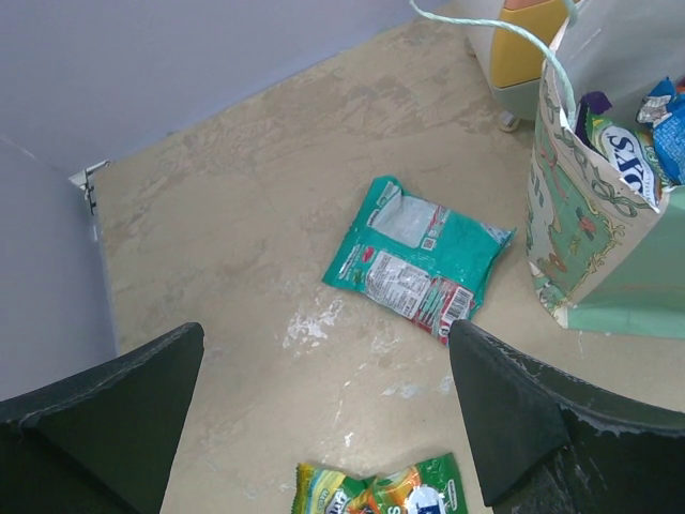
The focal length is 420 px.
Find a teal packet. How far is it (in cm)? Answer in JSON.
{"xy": [415, 258], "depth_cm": 40.8}
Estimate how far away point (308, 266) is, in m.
0.470
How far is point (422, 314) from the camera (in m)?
0.399
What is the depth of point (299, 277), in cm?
46.8
